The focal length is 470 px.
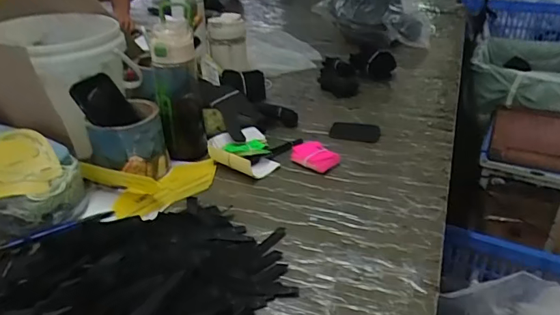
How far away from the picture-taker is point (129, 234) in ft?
1.796

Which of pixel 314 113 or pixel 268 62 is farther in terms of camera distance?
pixel 268 62

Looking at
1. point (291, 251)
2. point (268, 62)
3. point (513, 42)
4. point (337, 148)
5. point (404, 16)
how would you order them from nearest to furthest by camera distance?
point (291, 251) → point (337, 148) → point (268, 62) → point (404, 16) → point (513, 42)

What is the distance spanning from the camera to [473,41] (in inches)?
65.99

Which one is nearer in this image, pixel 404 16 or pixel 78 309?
pixel 78 309

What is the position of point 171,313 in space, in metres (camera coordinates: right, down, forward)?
(-0.108, 0.155, 0.459)

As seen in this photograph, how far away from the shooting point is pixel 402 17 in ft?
4.140

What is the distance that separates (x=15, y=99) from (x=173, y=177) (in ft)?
0.819

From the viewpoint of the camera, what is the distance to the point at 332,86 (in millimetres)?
1046

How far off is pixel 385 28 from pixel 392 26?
23 millimetres

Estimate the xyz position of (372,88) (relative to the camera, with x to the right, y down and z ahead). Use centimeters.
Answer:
(20.5, -15.3, 102.9)

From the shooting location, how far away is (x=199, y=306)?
0.472 metres

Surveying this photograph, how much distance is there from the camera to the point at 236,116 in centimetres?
81.0

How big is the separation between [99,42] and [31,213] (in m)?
0.268

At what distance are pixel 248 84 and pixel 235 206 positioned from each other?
40.8 cm

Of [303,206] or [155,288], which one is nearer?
[155,288]

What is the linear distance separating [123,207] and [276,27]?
0.939 meters

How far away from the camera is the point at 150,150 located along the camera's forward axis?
0.677 metres

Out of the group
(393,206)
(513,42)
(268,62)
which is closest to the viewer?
(393,206)

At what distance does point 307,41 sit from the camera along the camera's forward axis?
1.323 metres

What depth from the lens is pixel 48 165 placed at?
605 millimetres

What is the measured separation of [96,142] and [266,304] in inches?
13.95

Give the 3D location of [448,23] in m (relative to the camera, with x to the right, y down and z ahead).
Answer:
(0.571, -0.455, 1.578)
